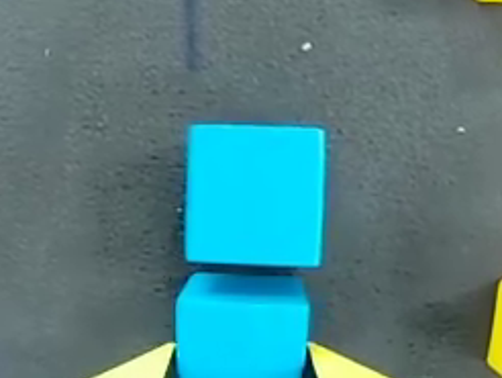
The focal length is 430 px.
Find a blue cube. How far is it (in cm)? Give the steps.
Location: (241, 346)
Endpoints: (176, 343), (305, 349)
Span in the image = √((305 − 176)² + (349 − 343)²) = 129 px
True span ≈ 3.0 cm
Distance = focal length × true span / span in the image = 430 × 3.0 / 129 = 10.0 cm
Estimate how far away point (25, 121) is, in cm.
12.5
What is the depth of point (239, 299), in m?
0.098
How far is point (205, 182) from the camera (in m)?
0.091
